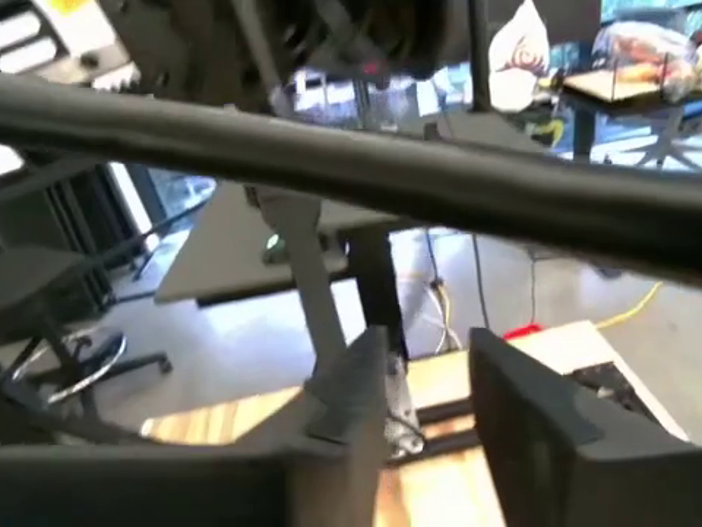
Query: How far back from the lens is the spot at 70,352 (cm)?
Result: Approximately 214.7cm.
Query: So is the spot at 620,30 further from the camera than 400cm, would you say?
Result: No.
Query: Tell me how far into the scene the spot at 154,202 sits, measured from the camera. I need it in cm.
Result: Somewhere near 313.2cm.
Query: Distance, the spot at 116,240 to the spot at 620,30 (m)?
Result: Around 2.829m.
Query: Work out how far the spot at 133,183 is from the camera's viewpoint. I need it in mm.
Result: Approximately 3030mm.
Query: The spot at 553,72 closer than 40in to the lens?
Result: No.
